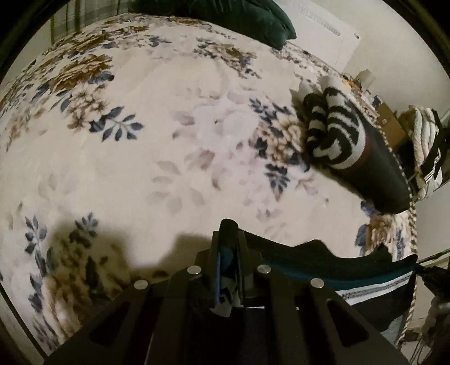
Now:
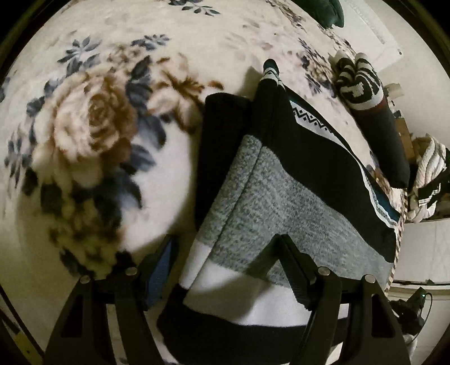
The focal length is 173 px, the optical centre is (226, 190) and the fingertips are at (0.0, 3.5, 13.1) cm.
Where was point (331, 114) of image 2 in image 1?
[306, 207]
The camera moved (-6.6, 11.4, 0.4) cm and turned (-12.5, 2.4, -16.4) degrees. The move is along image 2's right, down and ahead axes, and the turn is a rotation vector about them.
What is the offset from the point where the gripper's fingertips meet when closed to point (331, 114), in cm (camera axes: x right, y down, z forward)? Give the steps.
Match in image 1: (306, 207)
Lens distortion: too large to triangulate
Depth by eye ≈ 19.7 cm
Right of the camera ≈ 15.2 cm
Down from the camera ≈ -10.9 cm
From the fingertips = (right, down, depth) - fingertips = (15.2, -10.9, 19.7) - (0.0, 3.5, 13.1) = (15.2, -14.4, 6.6) cm
Would closing now pinch that exact spot? no
